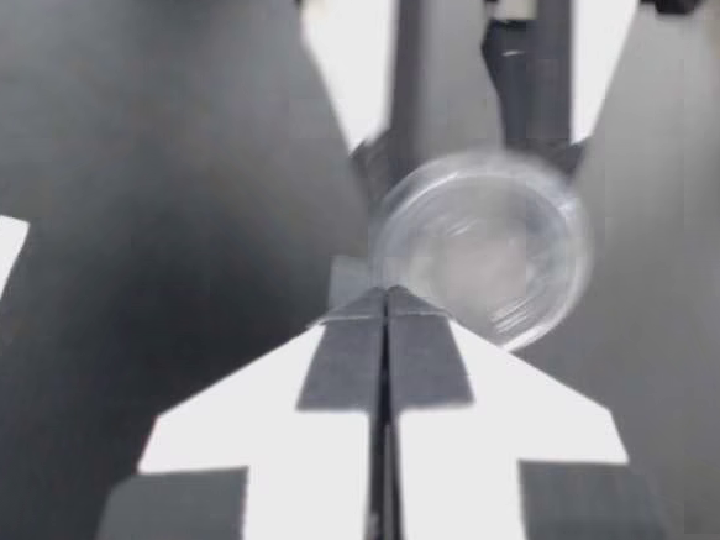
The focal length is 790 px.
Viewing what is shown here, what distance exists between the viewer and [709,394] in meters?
0.29

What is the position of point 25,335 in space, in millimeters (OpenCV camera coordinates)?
(-87, 17, 208)

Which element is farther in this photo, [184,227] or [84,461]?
[184,227]

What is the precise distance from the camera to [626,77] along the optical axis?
0.38 meters

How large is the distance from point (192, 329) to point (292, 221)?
0.05 metres

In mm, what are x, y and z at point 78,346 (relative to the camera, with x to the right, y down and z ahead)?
(-74, 20, 212)

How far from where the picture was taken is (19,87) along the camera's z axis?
0.25 m

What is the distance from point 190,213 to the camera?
0.25 m

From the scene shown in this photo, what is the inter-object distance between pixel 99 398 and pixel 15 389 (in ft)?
0.07

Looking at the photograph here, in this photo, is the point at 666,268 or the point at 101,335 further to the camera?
the point at 666,268

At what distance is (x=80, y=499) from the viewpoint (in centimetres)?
19.1

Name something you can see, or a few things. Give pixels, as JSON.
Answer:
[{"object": "round lid", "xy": [478, 266]}]

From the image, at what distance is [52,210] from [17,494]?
8.3 centimetres

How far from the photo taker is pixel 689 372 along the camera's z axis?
0.29 m

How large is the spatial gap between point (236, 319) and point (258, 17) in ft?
0.44

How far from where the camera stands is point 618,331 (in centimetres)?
28.8

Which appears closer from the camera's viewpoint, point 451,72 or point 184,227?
point 184,227

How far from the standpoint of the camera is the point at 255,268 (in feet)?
0.80
